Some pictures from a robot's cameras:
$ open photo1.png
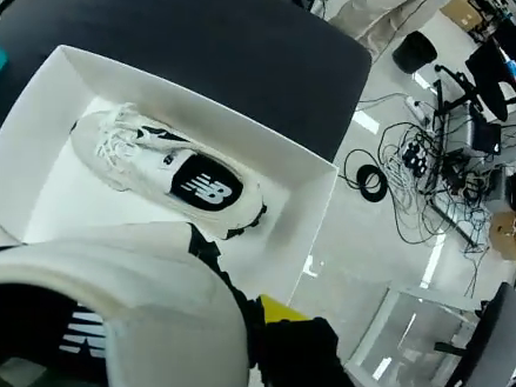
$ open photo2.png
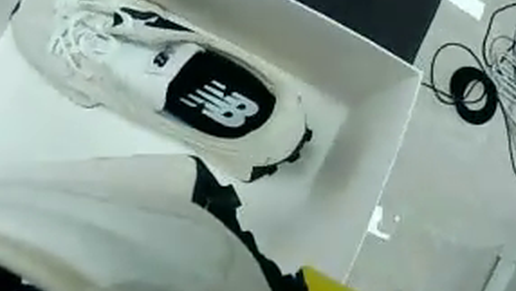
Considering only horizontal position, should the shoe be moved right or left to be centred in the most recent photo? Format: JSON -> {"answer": "right"}
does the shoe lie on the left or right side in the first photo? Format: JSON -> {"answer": "left"}
